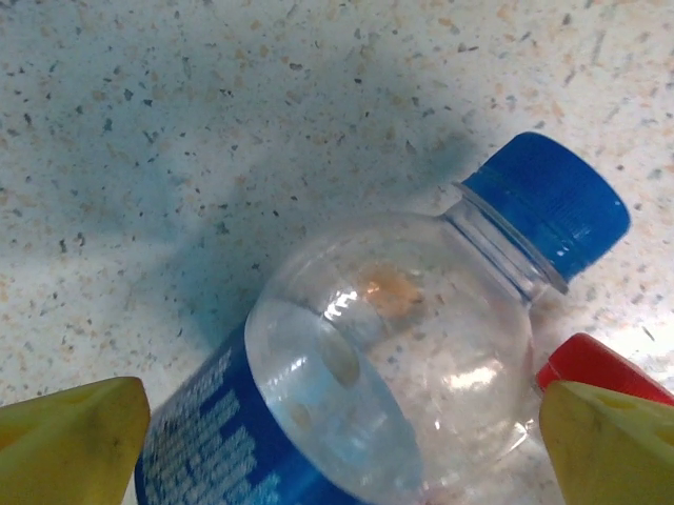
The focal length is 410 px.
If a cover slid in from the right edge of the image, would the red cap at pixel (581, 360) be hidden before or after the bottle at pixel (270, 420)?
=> Before
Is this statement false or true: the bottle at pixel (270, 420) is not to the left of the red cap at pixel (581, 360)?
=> False
